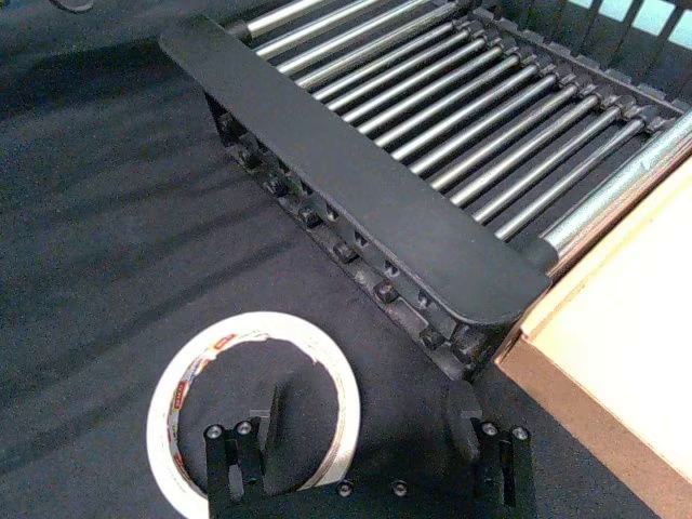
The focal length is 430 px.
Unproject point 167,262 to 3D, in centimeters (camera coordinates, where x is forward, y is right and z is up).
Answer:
(24.2, -10.4, 0.2)

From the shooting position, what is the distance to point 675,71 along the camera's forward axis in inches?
10.06

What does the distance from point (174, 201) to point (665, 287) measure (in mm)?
282

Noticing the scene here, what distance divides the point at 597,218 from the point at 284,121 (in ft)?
0.405

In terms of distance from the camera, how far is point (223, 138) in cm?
28.4

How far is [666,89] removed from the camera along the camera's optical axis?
0.867ft

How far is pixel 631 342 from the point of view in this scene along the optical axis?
201 mm

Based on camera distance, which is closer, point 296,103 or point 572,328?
point 296,103

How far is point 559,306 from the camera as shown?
0.194 m

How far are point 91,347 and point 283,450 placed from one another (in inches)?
4.49

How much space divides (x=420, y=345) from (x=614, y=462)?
0.295 feet

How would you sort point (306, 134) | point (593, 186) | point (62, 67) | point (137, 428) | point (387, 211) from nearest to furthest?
point (387, 211)
point (306, 134)
point (137, 428)
point (593, 186)
point (62, 67)

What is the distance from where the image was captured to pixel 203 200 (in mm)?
268

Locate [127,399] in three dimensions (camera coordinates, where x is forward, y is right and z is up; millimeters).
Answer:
(200, -105, -63)

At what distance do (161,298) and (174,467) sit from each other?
9.1cm

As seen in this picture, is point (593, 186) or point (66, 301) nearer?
point (66, 301)

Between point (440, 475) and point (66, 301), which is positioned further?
point (66, 301)

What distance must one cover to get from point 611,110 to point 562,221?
17.7 cm

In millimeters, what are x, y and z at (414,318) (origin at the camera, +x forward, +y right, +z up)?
(211, 33, -26)

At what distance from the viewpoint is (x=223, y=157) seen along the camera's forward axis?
0.289 meters

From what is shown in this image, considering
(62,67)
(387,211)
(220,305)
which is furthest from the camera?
(62,67)

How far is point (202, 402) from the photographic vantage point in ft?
0.647

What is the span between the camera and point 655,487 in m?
0.155
